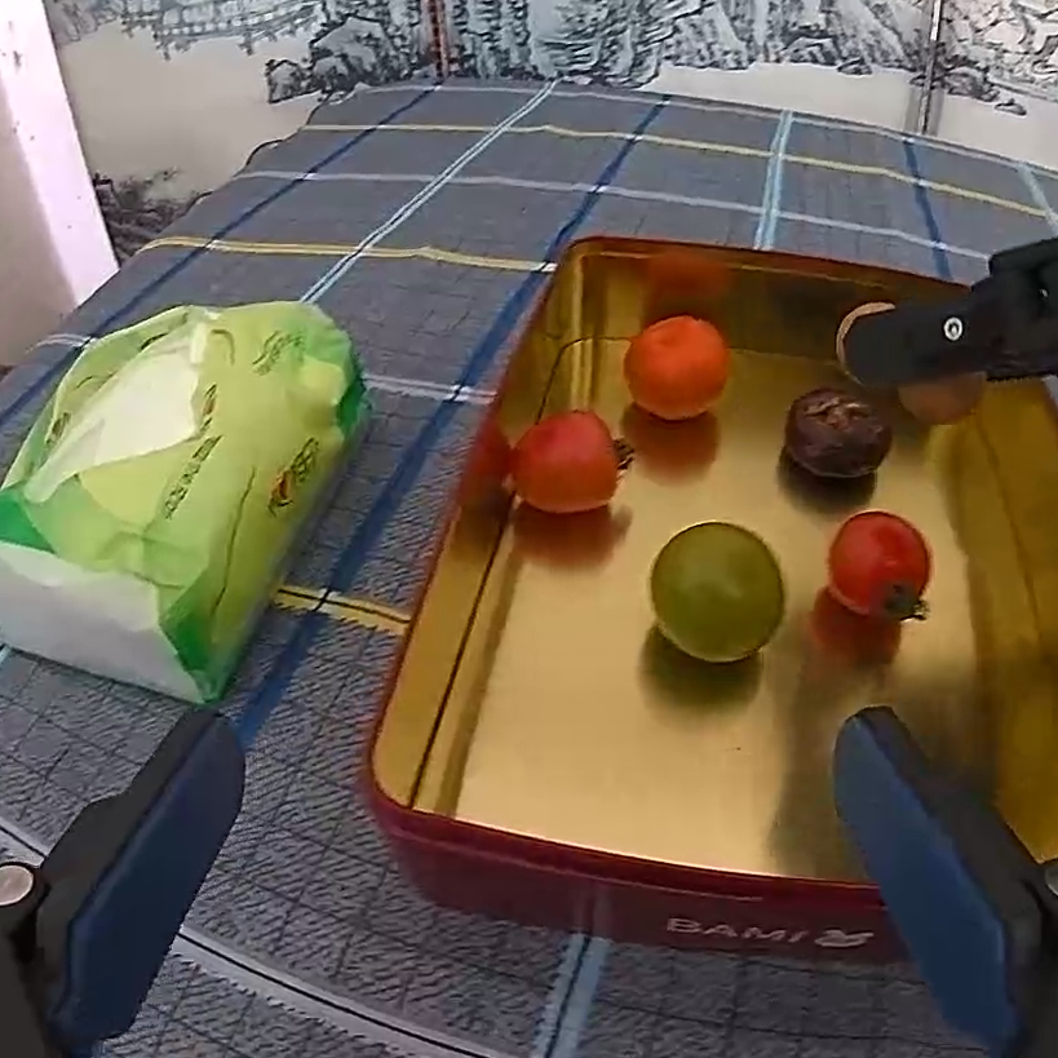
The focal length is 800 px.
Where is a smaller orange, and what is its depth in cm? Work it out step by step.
Pixel: (677, 362)
Edges: (671, 316), (684, 419)
Apparent size = √((684 - 671)² + (419 - 316)²) = 104 px
True size ≈ 3.7 cm
Depth = focal length · true size / apparent size = 800 · 3.7 / 104 = 28.5 cm
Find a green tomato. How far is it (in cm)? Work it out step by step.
Pixel: (721, 601)
Edges: (717, 522), (717, 662)
Apparent size = 662 - 522 = 140 px
True size ≈ 3.6 cm
Depth = focal length · true size / apparent size = 800 · 3.6 / 140 = 20.6 cm
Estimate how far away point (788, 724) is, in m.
0.200
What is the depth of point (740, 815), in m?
0.182
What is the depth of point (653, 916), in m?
0.142
